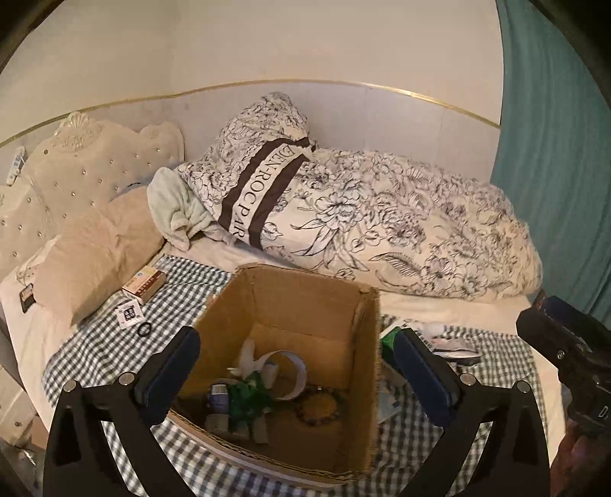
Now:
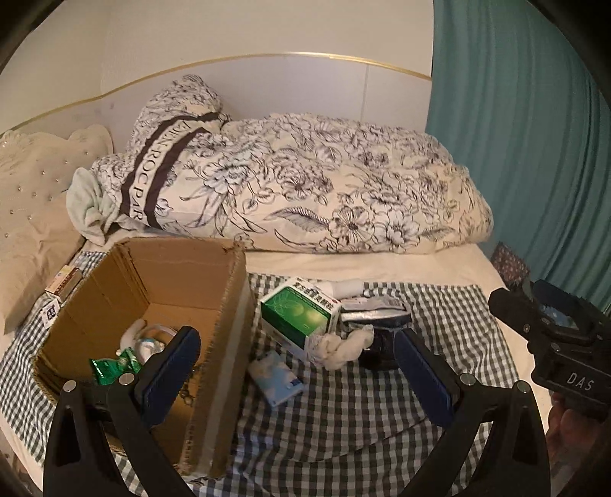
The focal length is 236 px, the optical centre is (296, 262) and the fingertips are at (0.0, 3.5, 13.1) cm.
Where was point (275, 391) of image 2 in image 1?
[381, 411]
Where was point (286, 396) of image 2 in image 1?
[388, 416]
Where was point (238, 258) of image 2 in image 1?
[377, 304]
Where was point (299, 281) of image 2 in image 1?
[406, 323]
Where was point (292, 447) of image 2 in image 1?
[391, 456]
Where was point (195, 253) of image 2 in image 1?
[329, 291]
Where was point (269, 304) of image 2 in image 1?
[384, 340]
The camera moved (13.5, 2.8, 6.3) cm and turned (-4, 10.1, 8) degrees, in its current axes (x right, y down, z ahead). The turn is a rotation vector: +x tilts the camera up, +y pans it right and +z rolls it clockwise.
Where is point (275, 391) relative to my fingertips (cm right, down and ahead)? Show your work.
Same point in image 1: (381, 411)
Lens distortion: too large to triangulate
Depth ≈ 27.5 cm
Right of the camera ≈ -2.6 cm
Down from the camera ≈ 16.9 cm
From the fingertips = (right, down, depth) - fingertips = (-2.6, 16.9, 27.5) - (0.0, 3.5, 13.1) = (-2.6, 13.4, 14.4) cm
Would the fingertips close on that exact spot? no
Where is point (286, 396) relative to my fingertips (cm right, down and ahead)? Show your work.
Same point in image 1: (388, 416)
Lens distortion: too large to triangulate
Depth ≈ 27.0 cm
Right of the camera ≈ -1.3 cm
Down from the camera ≈ 17.4 cm
From the fingertips = (right, down, depth) - fingertips = (-1.3, 17.4, 27.0) - (0.0, 3.5, 13.1) = (-1.3, 13.9, 13.9) cm
Would the fingertips close on that exact spot? no
